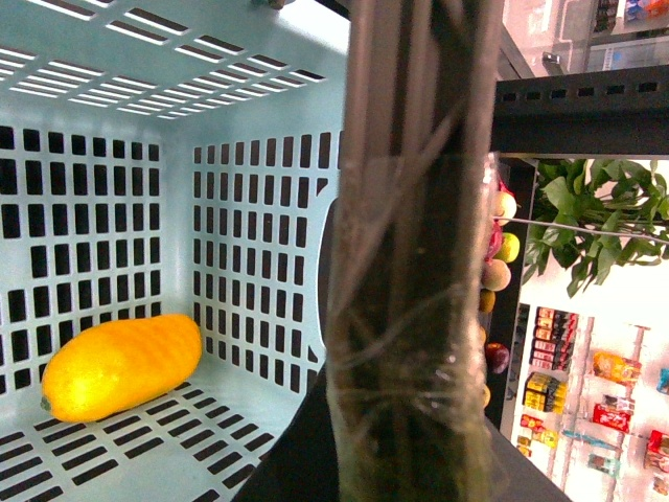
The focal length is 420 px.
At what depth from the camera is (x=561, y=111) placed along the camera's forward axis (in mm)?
447

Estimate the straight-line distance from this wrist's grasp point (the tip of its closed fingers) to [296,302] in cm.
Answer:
20.5

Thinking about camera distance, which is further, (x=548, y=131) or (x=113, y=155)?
(x=548, y=131)

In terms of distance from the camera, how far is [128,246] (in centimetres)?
32.4

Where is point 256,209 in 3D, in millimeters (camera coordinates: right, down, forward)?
(-58, -35, 310)

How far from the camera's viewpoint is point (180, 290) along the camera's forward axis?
0.36 meters

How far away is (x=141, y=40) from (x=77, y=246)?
18.1 cm

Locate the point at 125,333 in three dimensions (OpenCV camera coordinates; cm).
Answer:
(-15.3, 5.6, 30.5)

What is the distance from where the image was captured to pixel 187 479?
0.26 metres

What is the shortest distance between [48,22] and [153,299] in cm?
23.1

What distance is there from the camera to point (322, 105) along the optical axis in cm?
25.2

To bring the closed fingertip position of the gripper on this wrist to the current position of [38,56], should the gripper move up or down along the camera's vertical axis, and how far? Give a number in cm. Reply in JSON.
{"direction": "up", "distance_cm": 10.6}

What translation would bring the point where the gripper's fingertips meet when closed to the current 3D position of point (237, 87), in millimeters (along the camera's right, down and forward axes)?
(-66, -116, 139)

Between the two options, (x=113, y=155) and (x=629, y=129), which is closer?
(x=113, y=155)

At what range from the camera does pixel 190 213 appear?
0.35 meters

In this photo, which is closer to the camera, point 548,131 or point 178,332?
point 178,332

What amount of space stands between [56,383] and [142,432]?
65 mm

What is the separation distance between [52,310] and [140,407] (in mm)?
94

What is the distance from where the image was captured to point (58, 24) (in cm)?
15.3

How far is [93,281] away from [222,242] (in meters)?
0.10

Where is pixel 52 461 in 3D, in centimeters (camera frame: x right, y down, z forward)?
(-17.3, 12.6, 25.4)

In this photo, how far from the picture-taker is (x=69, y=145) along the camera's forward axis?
0.28 meters

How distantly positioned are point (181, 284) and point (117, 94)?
166 millimetres

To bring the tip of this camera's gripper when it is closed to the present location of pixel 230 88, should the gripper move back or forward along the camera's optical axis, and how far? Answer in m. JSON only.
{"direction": "forward", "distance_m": 0.139}

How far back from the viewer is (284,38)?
0.17 m
